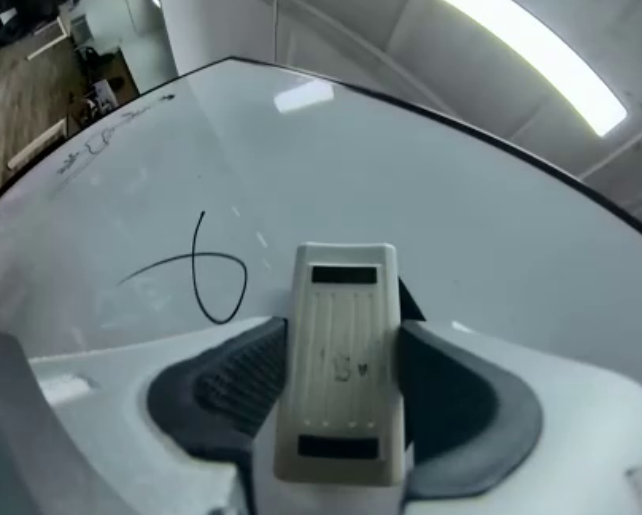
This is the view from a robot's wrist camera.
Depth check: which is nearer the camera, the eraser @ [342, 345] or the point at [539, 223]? the eraser @ [342, 345]
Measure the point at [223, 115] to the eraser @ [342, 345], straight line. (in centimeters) about 42.1 cm
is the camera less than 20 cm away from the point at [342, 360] yes
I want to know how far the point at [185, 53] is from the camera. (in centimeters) about 299.5 cm
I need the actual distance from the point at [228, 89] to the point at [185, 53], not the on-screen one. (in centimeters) about 461.5 cm
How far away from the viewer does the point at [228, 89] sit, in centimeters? about 43.2 cm
